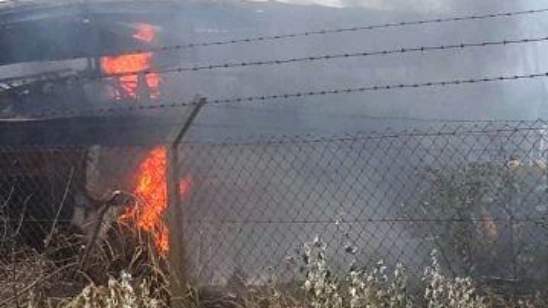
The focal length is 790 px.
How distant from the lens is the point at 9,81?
11.7 m

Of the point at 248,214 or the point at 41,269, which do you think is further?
the point at 248,214

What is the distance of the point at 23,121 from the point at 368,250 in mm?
3984

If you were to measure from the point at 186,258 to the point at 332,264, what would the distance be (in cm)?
104

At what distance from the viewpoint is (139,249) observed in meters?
5.51

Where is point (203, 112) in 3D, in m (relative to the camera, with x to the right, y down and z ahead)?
(-1.00, -0.60, 11.20)

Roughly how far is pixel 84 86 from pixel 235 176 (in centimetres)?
372

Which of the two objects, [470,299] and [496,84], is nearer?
[470,299]

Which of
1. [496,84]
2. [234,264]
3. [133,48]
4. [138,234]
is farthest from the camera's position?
[496,84]

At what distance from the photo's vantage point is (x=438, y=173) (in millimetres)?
7348

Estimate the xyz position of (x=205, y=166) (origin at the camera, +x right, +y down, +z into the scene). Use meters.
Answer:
(-0.81, 0.15, 9.28)

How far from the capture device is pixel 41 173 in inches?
329

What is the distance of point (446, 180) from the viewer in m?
7.30

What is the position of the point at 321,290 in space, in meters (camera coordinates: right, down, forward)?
(0.25, 0.73, 4.24)

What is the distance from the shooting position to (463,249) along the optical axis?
6435mm

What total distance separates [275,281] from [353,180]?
5628 millimetres

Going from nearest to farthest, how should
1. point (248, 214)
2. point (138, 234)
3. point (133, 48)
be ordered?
point (138, 234)
point (248, 214)
point (133, 48)

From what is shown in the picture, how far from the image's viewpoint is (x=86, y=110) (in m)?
10.3

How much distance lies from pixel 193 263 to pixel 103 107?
19.8 feet

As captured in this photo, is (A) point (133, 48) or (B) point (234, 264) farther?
(A) point (133, 48)

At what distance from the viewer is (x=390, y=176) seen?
1096cm

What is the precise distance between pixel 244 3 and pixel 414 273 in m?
6.14

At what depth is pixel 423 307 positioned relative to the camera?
5.17 meters
